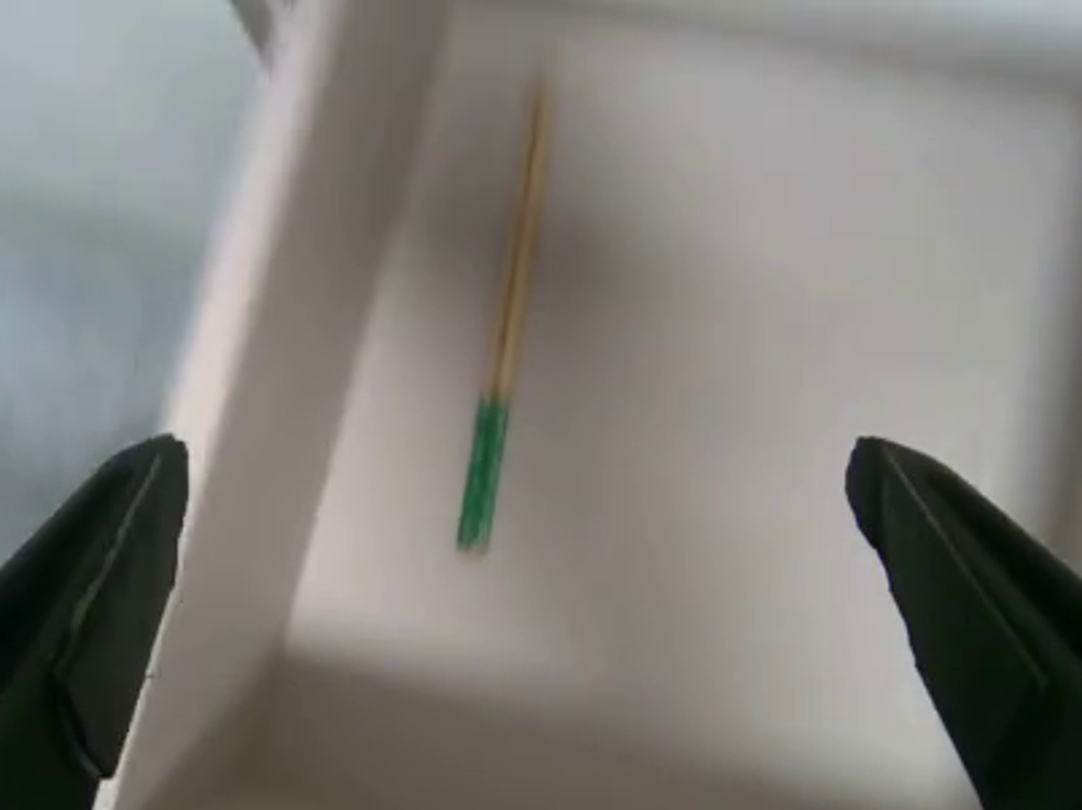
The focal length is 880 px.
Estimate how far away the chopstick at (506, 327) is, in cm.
43.3
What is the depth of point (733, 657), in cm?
39.9
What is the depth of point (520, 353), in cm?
42.6
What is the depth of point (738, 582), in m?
0.40
